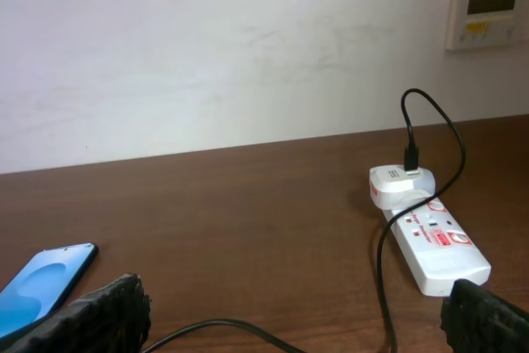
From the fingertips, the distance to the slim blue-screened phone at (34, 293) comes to 362 millimeters.
